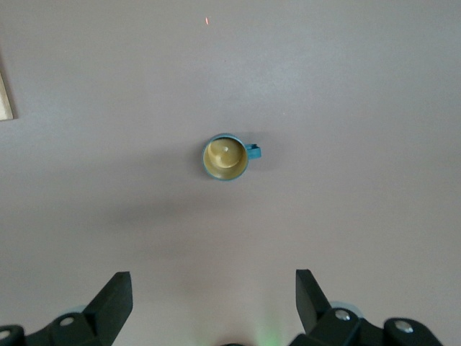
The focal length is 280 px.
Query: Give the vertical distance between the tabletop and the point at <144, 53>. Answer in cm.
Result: It's 0.0 centimeters up.
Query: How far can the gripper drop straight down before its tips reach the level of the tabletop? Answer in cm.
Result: The tips are 43.5 centimeters up.
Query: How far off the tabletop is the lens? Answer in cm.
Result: The camera is at 58.2 centimeters.
